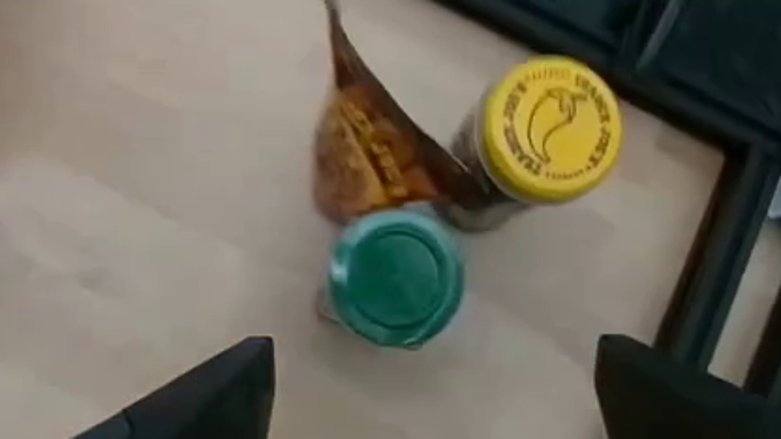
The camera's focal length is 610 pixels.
(1) For grasp planning: is the width of the lid at column 551, row 113 more than 2 centimetres?
Solution: yes
(2) Which way must the lid at column 551, row 113 move to reach the packet at column 383, row 166, left or right?
Solution: left
